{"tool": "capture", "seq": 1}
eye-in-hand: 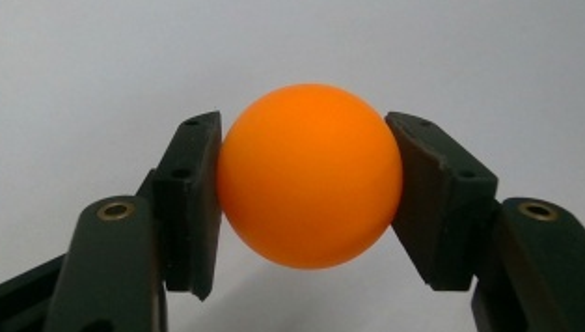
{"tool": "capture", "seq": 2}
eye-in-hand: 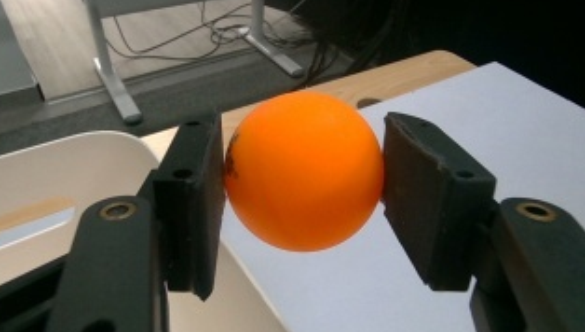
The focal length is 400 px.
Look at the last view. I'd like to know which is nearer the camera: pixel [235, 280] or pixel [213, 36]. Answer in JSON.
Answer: {"value": "pixel [235, 280]"}
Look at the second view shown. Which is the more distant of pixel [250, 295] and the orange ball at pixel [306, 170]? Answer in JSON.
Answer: {"value": "pixel [250, 295]"}
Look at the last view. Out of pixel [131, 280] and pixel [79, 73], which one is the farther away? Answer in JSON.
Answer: {"value": "pixel [79, 73]"}
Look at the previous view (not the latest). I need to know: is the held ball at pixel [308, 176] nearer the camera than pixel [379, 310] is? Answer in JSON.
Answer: {"value": true}
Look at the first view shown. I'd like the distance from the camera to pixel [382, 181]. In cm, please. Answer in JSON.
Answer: {"value_cm": 9.5}
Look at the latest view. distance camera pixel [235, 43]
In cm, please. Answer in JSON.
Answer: {"value_cm": 217.1}
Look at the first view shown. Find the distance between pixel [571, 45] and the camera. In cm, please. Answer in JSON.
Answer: {"value_cm": 25.8}
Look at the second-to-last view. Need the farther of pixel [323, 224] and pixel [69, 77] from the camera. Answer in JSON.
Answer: {"value": "pixel [69, 77]"}
